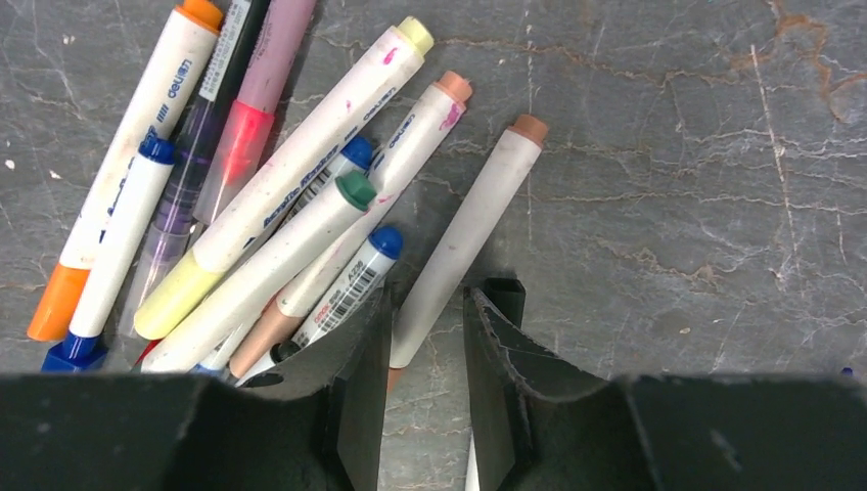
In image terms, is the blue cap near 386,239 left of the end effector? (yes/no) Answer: Yes
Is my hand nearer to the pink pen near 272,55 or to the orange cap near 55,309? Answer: pink pen
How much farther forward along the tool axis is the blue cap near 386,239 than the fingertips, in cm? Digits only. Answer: 0.9
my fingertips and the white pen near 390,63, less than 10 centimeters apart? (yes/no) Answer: Yes
